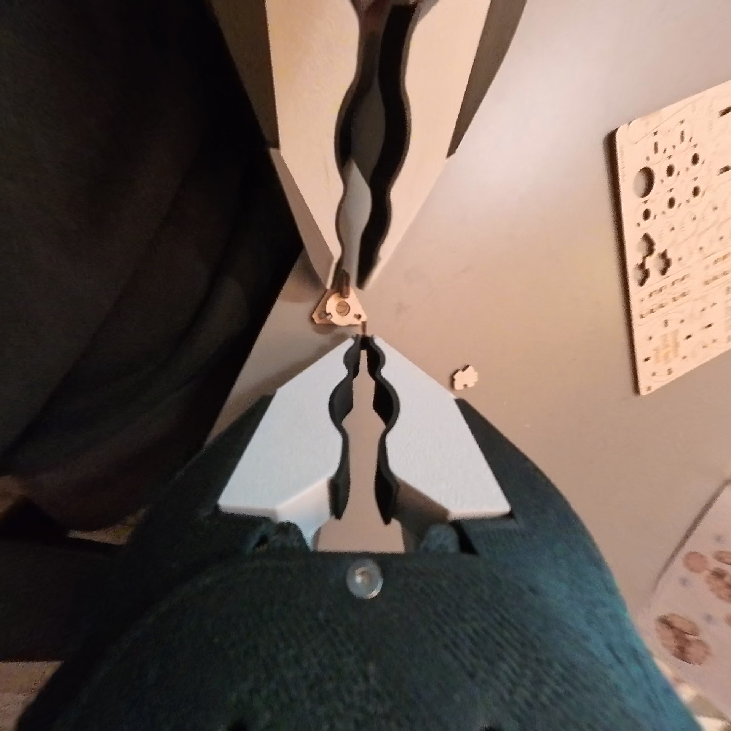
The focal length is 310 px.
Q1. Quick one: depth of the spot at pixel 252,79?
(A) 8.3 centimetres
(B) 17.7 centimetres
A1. A

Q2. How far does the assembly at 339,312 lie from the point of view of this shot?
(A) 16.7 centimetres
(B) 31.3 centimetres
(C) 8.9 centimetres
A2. A

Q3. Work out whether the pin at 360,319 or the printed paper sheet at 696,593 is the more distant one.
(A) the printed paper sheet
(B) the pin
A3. A

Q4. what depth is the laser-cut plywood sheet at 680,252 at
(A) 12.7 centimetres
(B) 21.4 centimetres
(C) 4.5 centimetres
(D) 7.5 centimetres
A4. B

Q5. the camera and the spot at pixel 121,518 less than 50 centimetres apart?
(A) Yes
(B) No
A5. A

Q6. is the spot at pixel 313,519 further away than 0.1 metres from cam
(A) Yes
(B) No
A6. B

